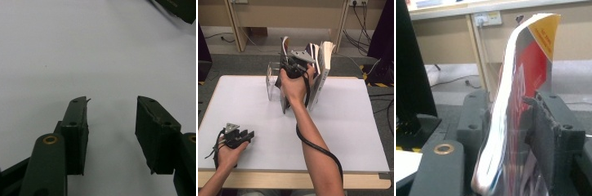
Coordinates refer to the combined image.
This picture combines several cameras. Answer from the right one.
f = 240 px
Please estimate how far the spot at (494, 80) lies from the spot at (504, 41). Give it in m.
0.36 m.
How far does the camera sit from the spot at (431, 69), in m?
2.56 m.
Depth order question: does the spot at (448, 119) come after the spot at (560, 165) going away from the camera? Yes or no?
Yes.
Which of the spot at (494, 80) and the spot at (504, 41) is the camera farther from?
The spot at (494, 80).
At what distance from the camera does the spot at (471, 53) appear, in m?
1.66 m.
